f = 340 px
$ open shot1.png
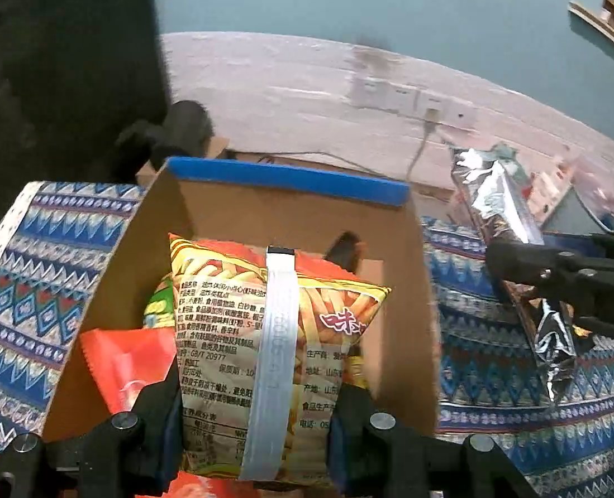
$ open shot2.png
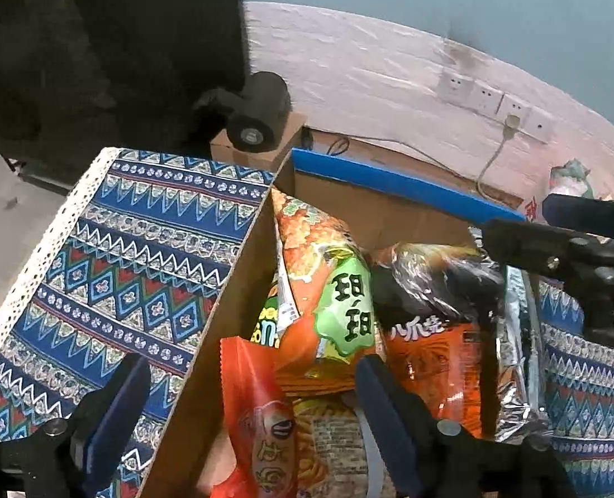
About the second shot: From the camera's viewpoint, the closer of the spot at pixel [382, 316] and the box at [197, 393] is the box at [197, 393].
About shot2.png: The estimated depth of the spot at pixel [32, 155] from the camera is 68cm.
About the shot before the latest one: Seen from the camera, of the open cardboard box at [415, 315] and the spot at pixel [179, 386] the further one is the open cardboard box at [415, 315].
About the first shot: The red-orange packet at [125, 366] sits 19cm from the camera.
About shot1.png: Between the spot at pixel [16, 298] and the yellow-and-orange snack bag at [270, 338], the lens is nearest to the yellow-and-orange snack bag at [270, 338].
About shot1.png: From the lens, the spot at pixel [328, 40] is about 72cm away.
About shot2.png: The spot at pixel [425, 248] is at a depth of 23cm.
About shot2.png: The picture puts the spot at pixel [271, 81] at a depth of 83cm.
